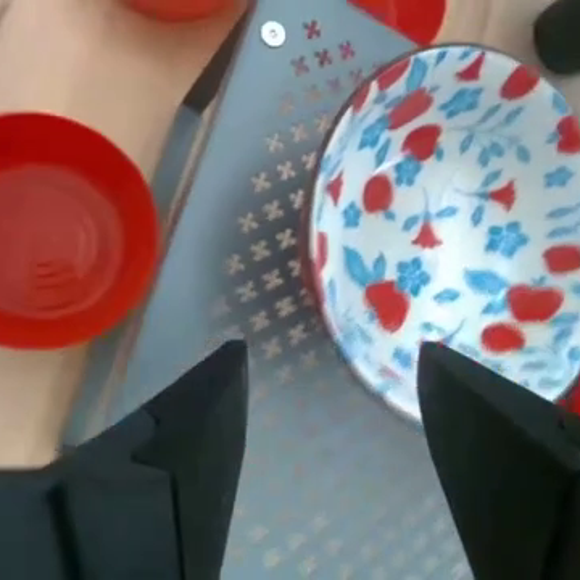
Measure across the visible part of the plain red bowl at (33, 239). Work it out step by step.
True size ≈ 12.1 cm
Opposite edges: (30, 113), (30, 347)
Size in the image = 347 − 113 = 234 px
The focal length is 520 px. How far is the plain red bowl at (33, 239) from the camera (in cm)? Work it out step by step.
Depth = focal length × true size / size in the image = 520 × 12.1 / 234 = 26.9 cm
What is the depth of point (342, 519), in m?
0.220
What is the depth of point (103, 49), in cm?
31.7
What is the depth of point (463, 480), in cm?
8.7
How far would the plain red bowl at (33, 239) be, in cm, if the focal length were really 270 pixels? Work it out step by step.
Depth = focal length × true size / size in the image = 270 × 12.1 / 234 = 14.0 cm
